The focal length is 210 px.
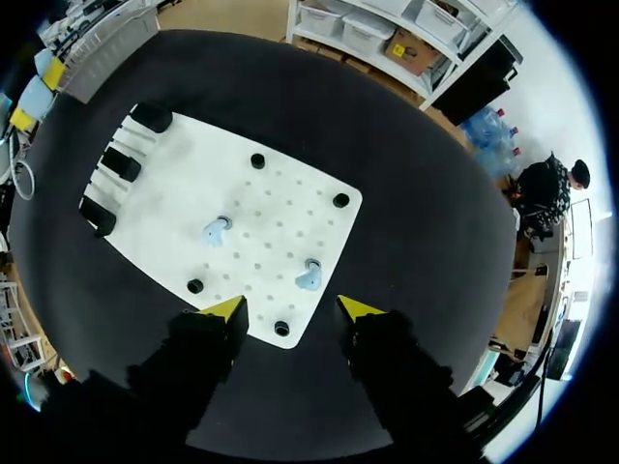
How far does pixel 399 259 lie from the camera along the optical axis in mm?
185

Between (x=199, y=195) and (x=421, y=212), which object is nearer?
(x=199, y=195)

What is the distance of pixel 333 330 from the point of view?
16.9 centimetres

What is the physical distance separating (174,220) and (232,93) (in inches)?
6.11

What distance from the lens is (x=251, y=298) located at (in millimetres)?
160

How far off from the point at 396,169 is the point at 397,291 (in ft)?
0.422

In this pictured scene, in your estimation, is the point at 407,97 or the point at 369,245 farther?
the point at 407,97

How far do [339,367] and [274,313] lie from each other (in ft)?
0.299

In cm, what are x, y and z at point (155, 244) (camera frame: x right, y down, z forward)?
(-13.0, 1.7, 15.4)

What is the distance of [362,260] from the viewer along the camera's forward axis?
181 millimetres

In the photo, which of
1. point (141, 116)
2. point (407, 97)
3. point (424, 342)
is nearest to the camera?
point (141, 116)

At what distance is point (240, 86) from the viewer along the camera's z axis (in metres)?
0.193

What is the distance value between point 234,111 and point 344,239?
17.3cm

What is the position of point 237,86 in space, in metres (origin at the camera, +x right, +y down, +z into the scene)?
(-0.071, -0.164, 0.193)

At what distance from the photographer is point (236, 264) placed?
162 millimetres

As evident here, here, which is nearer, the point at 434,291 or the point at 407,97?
the point at 434,291

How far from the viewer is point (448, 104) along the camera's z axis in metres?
1.073

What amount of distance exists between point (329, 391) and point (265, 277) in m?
0.142

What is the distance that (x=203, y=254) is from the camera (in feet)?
0.523

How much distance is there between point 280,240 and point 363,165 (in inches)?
4.40

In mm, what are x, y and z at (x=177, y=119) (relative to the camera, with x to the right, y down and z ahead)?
(-130, -115, 171)

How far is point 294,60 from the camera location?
208 mm

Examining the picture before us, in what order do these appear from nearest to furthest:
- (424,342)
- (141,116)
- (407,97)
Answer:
(141,116)
(424,342)
(407,97)
